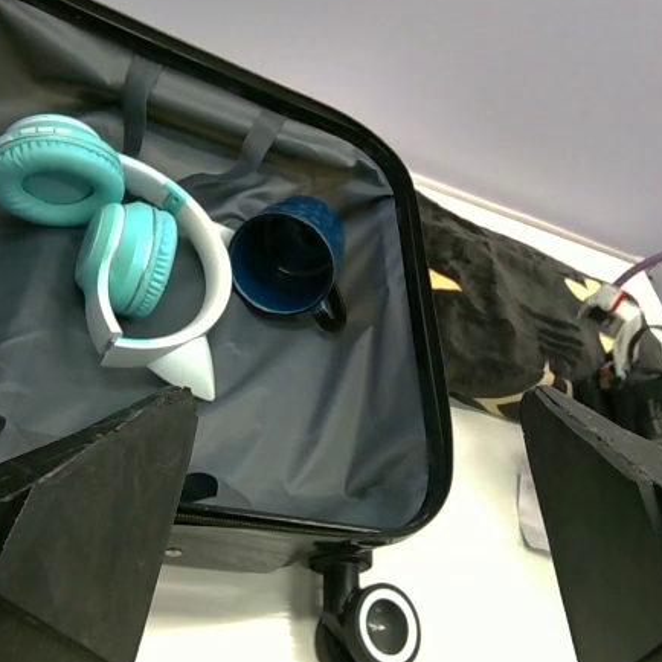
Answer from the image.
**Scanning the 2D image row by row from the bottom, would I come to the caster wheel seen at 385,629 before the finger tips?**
yes

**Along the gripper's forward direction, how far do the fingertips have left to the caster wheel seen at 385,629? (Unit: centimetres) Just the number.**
0.9

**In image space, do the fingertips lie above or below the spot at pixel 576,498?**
above

